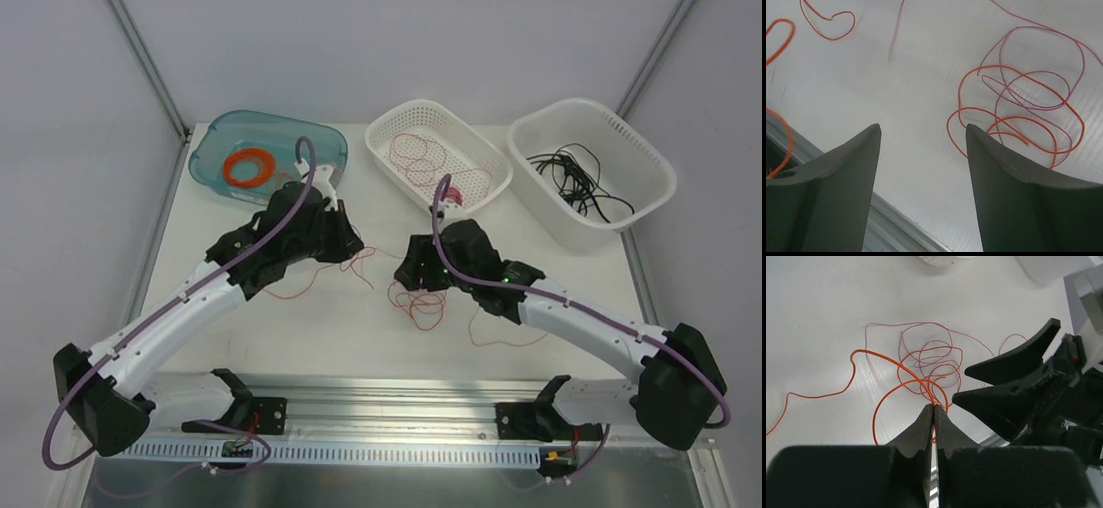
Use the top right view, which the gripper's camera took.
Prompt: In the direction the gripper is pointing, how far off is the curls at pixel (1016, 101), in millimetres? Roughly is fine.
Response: 81 mm

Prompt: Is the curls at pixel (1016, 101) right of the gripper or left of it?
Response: Right

